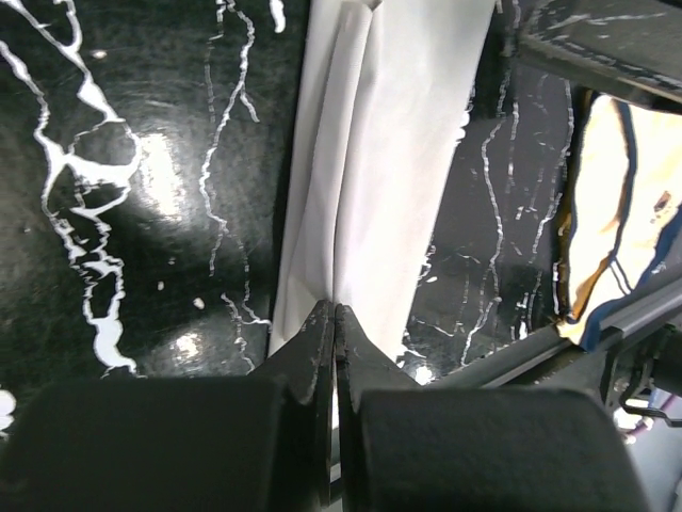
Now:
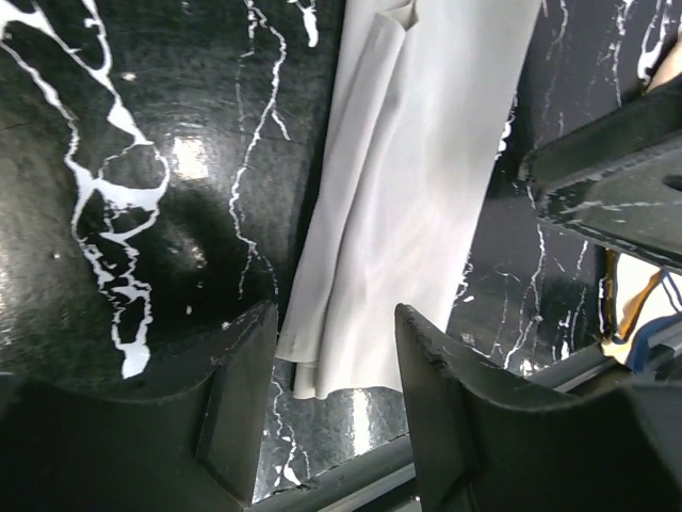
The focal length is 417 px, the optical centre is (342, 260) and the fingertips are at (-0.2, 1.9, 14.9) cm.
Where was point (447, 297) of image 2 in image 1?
[411, 277]
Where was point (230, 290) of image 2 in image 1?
[202, 267]
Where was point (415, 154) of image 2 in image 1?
[387, 136]
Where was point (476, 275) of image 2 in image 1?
[439, 257]
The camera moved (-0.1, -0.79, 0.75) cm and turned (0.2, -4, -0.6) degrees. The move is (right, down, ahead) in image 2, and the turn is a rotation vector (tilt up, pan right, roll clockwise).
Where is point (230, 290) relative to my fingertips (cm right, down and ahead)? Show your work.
Match in image 1: (202, 267)
Lens distortion: small
With the camera's turn undone = (202, 267) rotated by (-0.2, 4, 0.6) degrees = (234, 267)
Disparity in y = 267 - 290 = -23 px
Pixels from centre = 267 - 260 = 7 px
Depth = (focal length × move down - pixels from centre × move ahead) / disparity = (417 × (-0.79) - 7 × 0.75) / (-23) = (-329.43 - 5.25) / (-23) = -334.68 / (-23) = 14.6 cm
Right of the camera = (x - centre x) × depth / focal length = (230 - 342) × 14.6 / 417 = -3.9 cm
Down from the camera = (y - centre y) × depth / focal length = (290 - 260) × 14.6 / 417 = 1.1 cm
Offset = (right, down, depth) - fingertips = (-3.9, 1.1, 14.6) - (-0.2, 1.9, 14.9) = (-3.7, -0.8, -0.3) cm
Between the fingers? maybe
